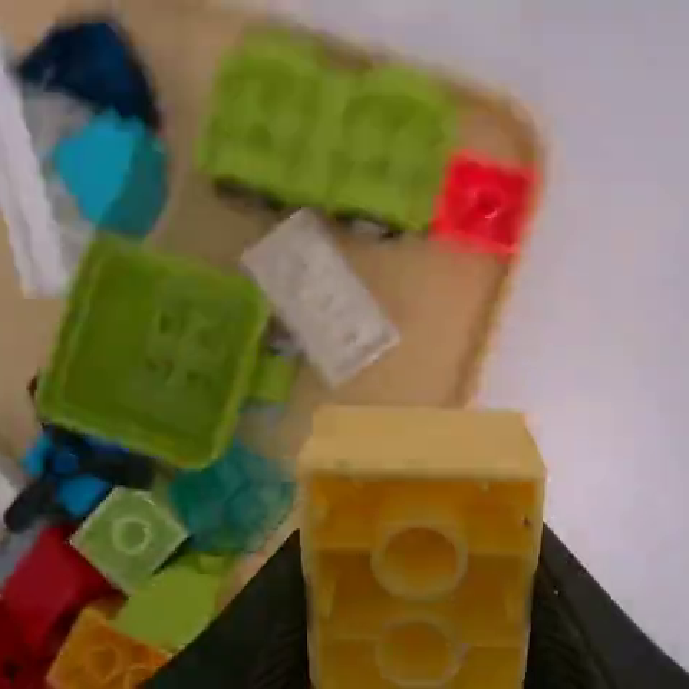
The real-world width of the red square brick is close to 33mm.
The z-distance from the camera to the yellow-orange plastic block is 75mm.
